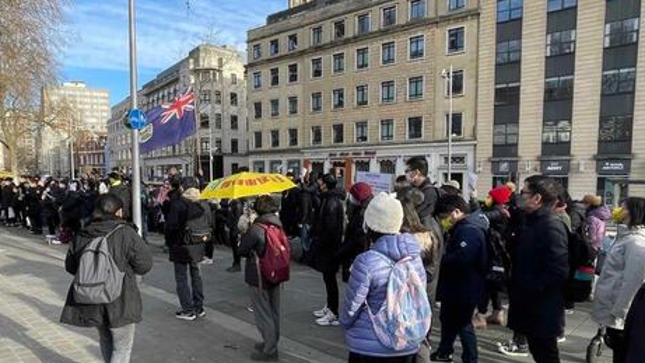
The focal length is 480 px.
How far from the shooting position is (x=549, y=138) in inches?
1428

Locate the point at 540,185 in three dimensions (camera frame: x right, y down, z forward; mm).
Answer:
(1731, 48, 4189)

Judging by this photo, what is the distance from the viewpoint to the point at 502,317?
6.79m

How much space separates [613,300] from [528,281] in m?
1.26

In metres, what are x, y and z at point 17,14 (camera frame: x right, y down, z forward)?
(-6.91, -3.78, 10.24)

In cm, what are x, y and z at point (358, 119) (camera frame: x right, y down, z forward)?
(296, -543, 4434)

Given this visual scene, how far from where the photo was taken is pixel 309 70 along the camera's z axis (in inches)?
1892

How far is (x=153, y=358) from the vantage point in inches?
187

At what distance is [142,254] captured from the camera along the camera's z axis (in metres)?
3.69

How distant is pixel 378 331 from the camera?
291 cm

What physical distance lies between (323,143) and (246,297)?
131 feet

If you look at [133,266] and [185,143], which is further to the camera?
[185,143]

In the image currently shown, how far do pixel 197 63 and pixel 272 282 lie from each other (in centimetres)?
6598

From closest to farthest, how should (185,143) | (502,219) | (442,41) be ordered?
1. (502,219)
2. (442,41)
3. (185,143)

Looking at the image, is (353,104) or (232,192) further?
(353,104)

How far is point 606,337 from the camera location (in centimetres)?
511

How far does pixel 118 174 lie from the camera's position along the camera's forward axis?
1217 centimetres

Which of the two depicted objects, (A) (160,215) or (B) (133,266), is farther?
(A) (160,215)

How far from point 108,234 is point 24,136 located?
53.7 metres

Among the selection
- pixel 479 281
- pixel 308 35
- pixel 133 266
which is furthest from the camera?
pixel 308 35

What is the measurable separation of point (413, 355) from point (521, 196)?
2.05 m

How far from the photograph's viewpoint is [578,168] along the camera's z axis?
35.3m

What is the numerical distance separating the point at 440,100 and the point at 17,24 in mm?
33192
